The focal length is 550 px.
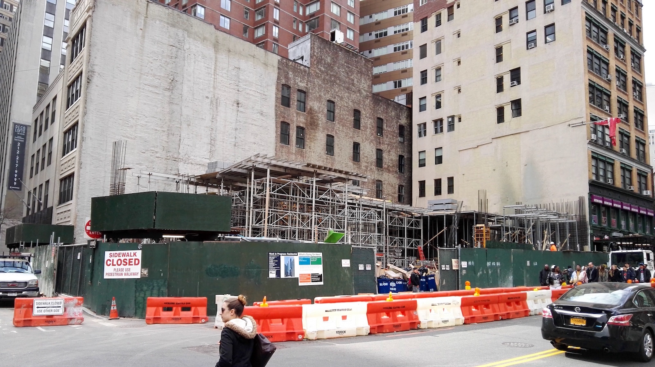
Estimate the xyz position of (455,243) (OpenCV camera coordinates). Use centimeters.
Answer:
(982, 465, 4234)

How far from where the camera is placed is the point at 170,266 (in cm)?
1705

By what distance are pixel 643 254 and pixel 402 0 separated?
175 ft

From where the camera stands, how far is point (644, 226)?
1937 inches

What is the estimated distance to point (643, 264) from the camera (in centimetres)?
3122

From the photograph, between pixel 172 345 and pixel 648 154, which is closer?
pixel 172 345

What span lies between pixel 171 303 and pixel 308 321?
5012mm

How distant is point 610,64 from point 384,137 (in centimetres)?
1988

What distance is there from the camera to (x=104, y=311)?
17422 mm

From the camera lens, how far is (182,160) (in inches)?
1396

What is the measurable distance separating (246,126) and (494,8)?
25.2 m

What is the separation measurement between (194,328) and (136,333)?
5.41 ft

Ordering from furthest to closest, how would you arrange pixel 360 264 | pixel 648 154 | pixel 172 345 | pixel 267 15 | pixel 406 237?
1. pixel 267 15
2. pixel 648 154
3. pixel 406 237
4. pixel 360 264
5. pixel 172 345

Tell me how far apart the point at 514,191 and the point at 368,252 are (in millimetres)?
27482

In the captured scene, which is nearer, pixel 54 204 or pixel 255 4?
pixel 54 204

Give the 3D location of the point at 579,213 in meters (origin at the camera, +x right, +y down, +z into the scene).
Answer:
(18.78, 2.27, 40.91)

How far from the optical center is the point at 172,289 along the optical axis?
17.0 meters

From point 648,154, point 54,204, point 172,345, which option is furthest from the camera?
point 648,154

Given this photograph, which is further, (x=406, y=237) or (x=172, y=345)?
(x=406, y=237)

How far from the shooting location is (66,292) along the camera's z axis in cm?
2130

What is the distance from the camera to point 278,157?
4125 cm

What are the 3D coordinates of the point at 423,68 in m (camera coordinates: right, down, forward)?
(9.37, -11.25, 53.88)

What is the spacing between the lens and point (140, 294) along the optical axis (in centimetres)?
1695
